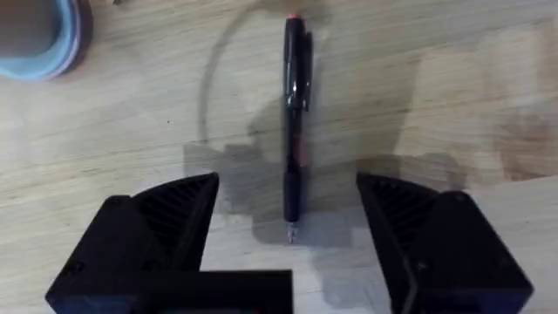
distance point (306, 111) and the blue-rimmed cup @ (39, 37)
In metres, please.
0.167 meters
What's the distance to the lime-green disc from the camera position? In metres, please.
This image doesn't seem to have a lime-green disc in it.
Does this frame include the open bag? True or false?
false
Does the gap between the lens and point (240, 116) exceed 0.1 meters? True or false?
true
